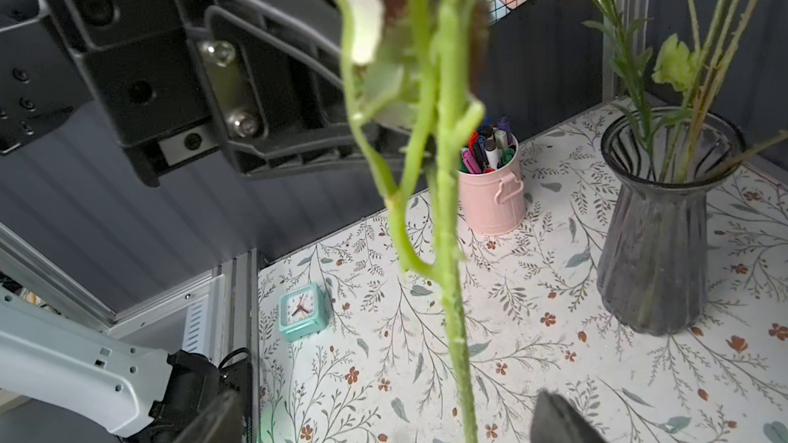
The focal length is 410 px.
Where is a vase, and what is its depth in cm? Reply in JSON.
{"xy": [653, 259], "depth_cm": 37.2}
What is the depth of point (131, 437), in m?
0.39
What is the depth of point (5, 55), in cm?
18.0
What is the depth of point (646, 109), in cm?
34.5
